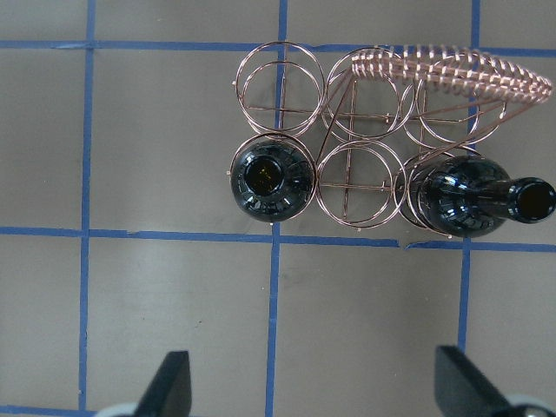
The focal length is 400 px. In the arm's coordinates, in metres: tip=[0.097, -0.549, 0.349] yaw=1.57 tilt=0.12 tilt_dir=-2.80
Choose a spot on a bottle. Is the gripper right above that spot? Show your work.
Bottle: pixel (464, 195)
Spot straight below the gripper: (302, 260)
Gap right in the picture ≈ 0.128 m
Gap up in the picture ≈ 0.069 m
Picture right, in the arm's axes = (cos(yaw), sin(yaw)) = (cos(1.57), sin(1.57)) = (0.001, 1.000)
Picture up, in the arm's axes = (-sin(yaw), cos(yaw)) = (-1.000, 0.001)
Move = gap right × picture right + gap up × picture up = 0.128 × (0.001, 1.000) + 0.069 × (-1.000, 0.001) = (-0.069, 0.128) m
New position = tip + move = (0.097, -0.549) + (-0.069, 0.128) = (0.028, -0.421) m
Length of the move = √((-0.069)² + 0.128²) = 0.145 m
Lined up (within 0.02 m)? 0.145 ≥ 0.02, so no
